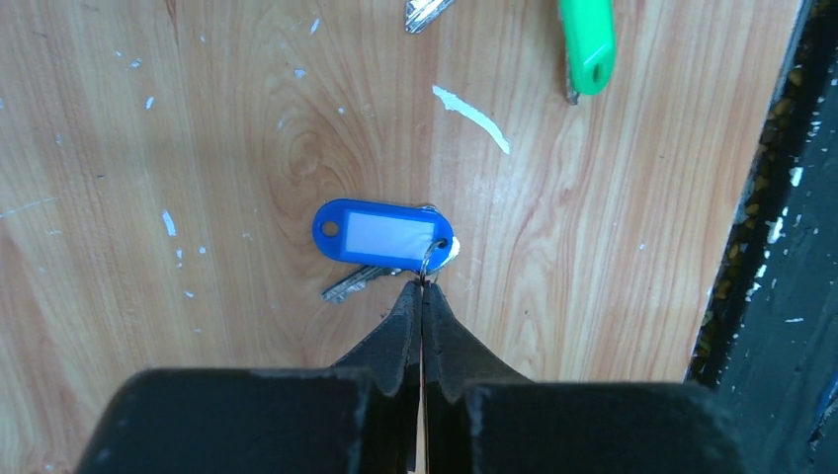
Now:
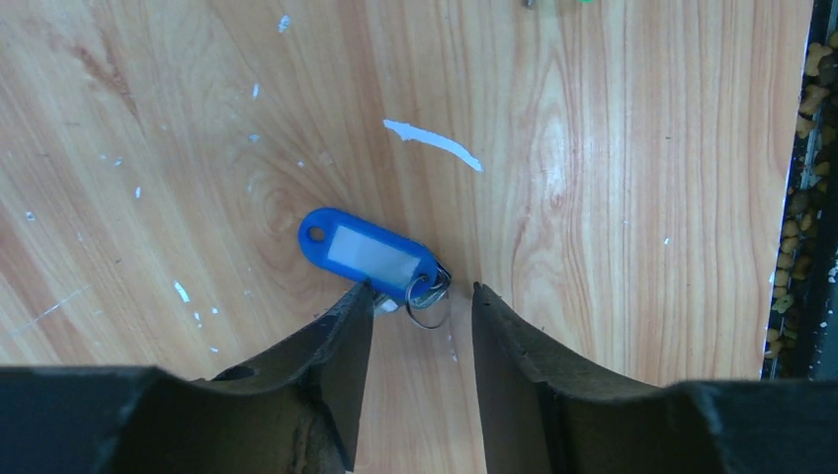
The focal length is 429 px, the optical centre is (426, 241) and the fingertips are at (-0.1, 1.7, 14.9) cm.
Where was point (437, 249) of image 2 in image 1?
[453, 219]
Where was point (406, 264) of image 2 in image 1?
[422, 235]
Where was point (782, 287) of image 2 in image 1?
[708, 303]
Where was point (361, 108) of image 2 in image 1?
[415, 69]
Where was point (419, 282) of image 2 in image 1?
[435, 248]
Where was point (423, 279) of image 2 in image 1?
[439, 245]
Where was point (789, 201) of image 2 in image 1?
[732, 229]
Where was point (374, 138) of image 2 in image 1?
[419, 101]
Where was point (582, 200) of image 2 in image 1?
[585, 198]
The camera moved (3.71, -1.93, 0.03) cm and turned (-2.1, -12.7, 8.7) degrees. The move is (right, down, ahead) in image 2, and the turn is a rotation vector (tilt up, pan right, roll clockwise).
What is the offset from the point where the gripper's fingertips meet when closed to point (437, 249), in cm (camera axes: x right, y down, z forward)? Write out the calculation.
Same point in image 1: (453, 219)
Lens distortion: small
With the camera's turn undone = (453, 219) rotated by (2.1, 12.7, -8.7) degrees = (546, 191)
Parallax in x = 546 - 437 = 109 px
Pixels from centre = 546 - 426 = 120 px
Depth = (focal length * move right - pixels from centre * move ahead) / parallax = (429 * 3.71 - 120 * 0.03) / 109 = (1591.59 - 3.6) / 109 = 1587.99 / 109 = 14.6 cm
Right of the camera = (x - centre x) * depth / focal length = (437 - 426) * 14.6 / 429 = 0.4 cm
Down from the camera = (y - centre y) * depth / focal length = (249 - 241) * 14.6 / 429 = 0.3 cm
From the fingertips = (right, down, depth) - fingertips = (0.4, 0.3, 14.6) - (-0.1, 1.7, 14.9) = (0.5, -1.4, -0.3) cm
If I closed now, would that point be between the fingertips? maybe
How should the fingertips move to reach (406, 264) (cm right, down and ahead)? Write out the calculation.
Same point in image 1: (422, 235)
Lens distortion: small
With the camera's turn undone = (422, 235) rotated by (2.1, 12.7, -8.7) degrees = (516, 212)
Parallax in x = 516 - 406 = 110 px
Pixels from centre = 516 - 426 = 90 px
Depth = (focal length * move right - pixels from centre * move ahead) / parallax = (429 * 3.71 - 90 * 0.03) / 110 = (1591.59 - 2.7) / 110 = 1588.89 / 110 = 14.4 cm
Right of the camera = (x - centre x) * depth / focal length = (406 - 426) * 14.4 / 429 = -0.7 cm
Down from the camera = (y - centre y) * depth / focal length = (264 - 241) * 14.4 / 429 = 0.8 cm
From the fingertips = (right, down, depth) - fingertips = (-0.7, 0.8, 14.4) - (-0.1, 1.7, 14.9) = (-0.6, -0.9, -0.5) cm
If I closed now, would that point be between the fingertips? yes
